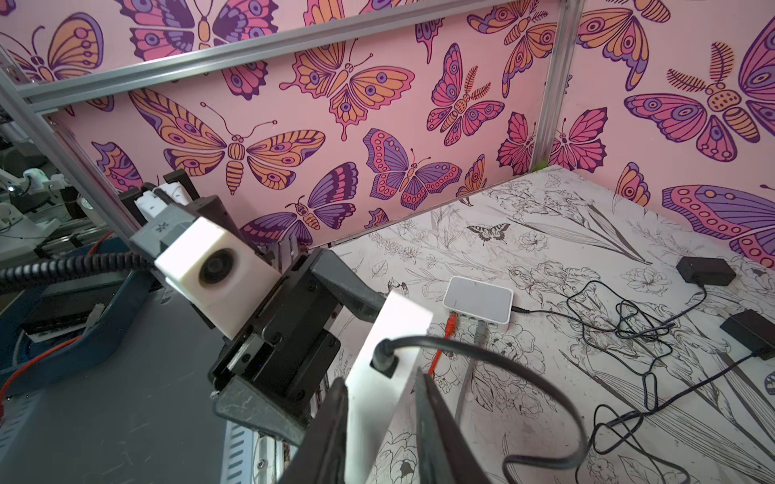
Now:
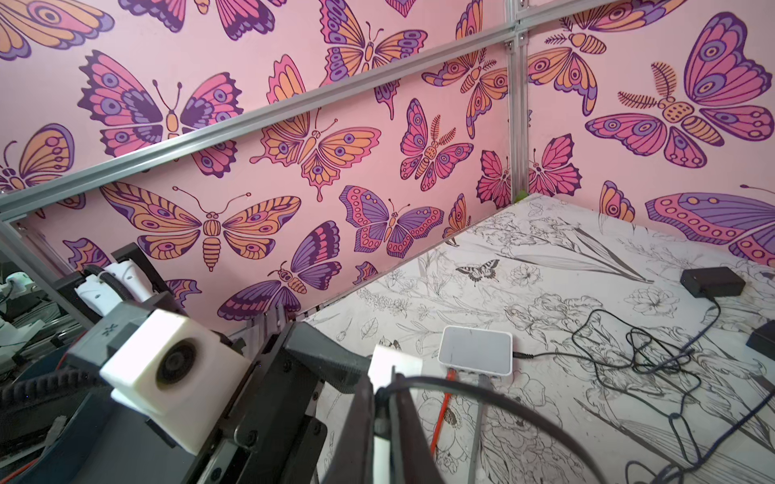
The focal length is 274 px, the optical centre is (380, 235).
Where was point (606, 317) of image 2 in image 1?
[601, 288]
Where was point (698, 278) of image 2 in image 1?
[693, 266]
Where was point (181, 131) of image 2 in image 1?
[212, 42]
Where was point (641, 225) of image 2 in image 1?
[653, 210]
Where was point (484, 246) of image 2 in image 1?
[497, 209]
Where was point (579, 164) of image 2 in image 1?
[607, 141]
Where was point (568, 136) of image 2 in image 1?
[603, 109]
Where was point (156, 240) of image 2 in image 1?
[181, 155]
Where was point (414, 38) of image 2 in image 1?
out of view
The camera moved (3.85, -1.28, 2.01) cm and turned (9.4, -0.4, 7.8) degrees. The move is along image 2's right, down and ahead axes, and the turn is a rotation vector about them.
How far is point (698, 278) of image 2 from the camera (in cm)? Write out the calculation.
Match in image 1: (693, 266)
Lens distortion: small
With the camera's turn undone = (693, 266) rotated by (-9.4, 0.4, -7.8) degrees = (708, 268)
Parallax in x = 708 − 698 = 10 px
Pixels from centre = 708 − 380 = 328 px
Depth = (focal length × move right − pixels from centre × move ahead) ÷ parallax = (274 × 3.85 − 328 × 2.01) ÷ 10 = (1054.9 − 659.28) ÷ 10 = 395.62 ÷ 10 = 39.6 cm
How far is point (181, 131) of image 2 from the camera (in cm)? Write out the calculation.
Match in image 1: (212, 42)
Lens distortion: small, but non-square pixels can throw off triangulation
Depth ≈ 48.2 cm
